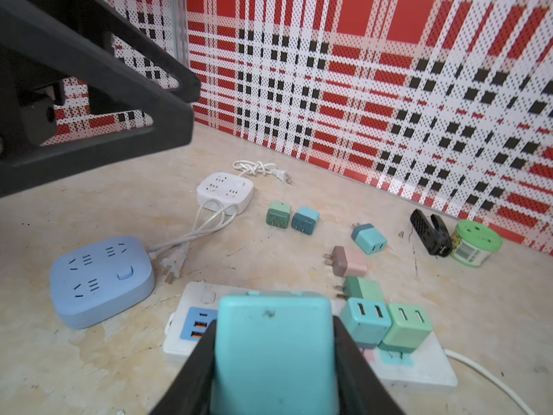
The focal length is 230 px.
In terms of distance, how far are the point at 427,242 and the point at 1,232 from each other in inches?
27.77

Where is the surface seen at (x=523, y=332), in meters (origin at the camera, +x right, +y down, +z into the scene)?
(0.346, 0.164, 0.337)

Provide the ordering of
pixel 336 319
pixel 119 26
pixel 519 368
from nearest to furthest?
pixel 336 319
pixel 119 26
pixel 519 368

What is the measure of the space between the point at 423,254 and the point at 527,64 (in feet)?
1.261

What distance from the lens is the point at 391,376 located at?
23.7 cm

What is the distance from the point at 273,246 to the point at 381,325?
20.3 cm

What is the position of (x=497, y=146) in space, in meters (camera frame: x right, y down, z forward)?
(0.478, -0.125, 0.512)

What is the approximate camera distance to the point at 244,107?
0.769m

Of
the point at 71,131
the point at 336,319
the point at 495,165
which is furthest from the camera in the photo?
the point at 71,131

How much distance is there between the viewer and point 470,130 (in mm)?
524

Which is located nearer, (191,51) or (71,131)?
(71,131)

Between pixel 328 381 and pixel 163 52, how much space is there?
0.614 ft

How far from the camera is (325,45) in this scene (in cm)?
57.9

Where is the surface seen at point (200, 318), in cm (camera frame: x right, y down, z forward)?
(-8.3, 11.2, 25.2)

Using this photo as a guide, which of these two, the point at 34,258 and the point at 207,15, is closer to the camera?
the point at 34,258

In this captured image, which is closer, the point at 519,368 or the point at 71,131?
the point at 519,368

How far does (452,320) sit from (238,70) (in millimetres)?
762

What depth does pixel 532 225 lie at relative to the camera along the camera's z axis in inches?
20.93

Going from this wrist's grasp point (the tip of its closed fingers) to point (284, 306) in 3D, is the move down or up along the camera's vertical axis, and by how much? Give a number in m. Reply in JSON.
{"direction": "up", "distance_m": 0.017}

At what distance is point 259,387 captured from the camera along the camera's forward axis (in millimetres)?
72

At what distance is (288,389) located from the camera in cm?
7.2

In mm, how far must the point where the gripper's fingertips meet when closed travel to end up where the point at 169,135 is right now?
88

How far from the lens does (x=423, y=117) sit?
0.554 m

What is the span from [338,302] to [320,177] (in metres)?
0.380

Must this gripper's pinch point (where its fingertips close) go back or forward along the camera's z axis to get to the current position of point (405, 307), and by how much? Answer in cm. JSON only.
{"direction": "forward", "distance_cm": 15.1}

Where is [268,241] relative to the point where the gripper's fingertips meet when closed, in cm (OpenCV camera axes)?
(-1.0, 0.7, 30.7)

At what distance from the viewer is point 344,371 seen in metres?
0.073
